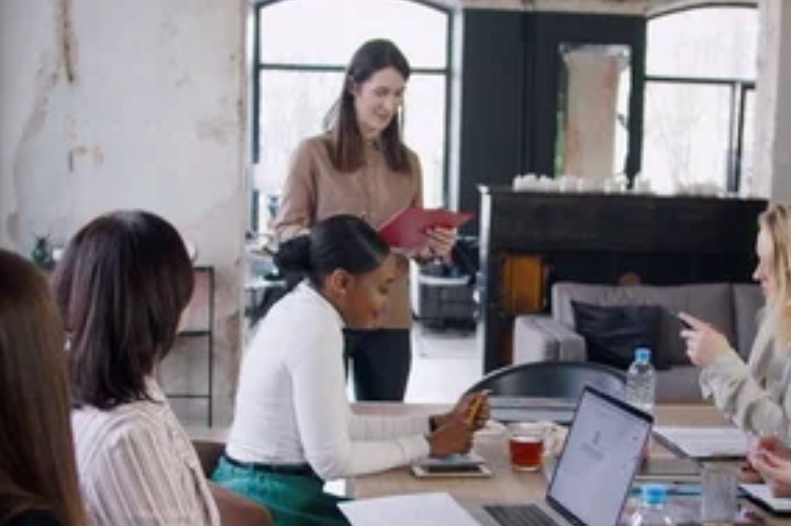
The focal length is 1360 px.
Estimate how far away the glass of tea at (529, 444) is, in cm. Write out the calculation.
Edges: (527, 422), (527, 472)
Actual size ~ 11.0 cm
Size in the image = 472 - 422 = 50 px
Depth = focal length * actual size / size in the image = 1360 * 11.0 / 50 = 299.2 cm
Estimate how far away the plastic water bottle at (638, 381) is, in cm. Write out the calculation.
Edges: (644, 347), (642, 411)
Actual size ~ 16.9 cm
Size in the image = sqrt((644 - 642)**2 + (411 - 347)**2) = 64 px
Depth = focal length * actual size / size in the image = 1360 * 16.9 / 64 = 359.1 cm
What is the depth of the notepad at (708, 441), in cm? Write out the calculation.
Edges: (653, 438), (753, 440)
Actual size ~ 24.1 cm
Size in the image = sqrt((753 - 653)**2 + (440 - 438)**2) = 100 px
Depth = focal length * actual size / size in the image = 1360 * 24.1 / 100 = 327.8 cm
